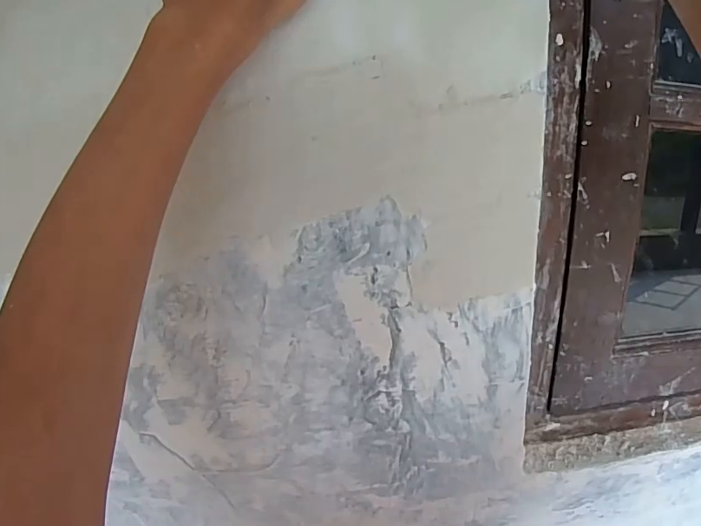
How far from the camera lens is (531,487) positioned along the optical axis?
0.433 metres

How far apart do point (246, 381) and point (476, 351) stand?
168 millimetres

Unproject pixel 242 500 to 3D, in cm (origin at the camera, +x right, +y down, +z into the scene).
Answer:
(-10.4, 20.8, 44.1)

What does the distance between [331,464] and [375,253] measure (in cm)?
19.2

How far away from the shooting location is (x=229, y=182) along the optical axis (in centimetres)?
31.3

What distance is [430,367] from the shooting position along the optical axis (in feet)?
1.225

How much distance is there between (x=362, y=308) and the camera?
352 mm

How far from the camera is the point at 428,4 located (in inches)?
10.48

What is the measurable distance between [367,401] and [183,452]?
166 mm

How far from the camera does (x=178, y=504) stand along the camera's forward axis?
445 millimetres

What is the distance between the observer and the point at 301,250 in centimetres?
33.4

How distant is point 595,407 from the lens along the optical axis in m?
0.437

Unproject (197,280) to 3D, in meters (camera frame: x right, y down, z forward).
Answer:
(-0.101, 0.010, 0.342)

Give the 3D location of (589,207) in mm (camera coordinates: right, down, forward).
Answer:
(169, -43, 352)

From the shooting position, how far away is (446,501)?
43.4 centimetres
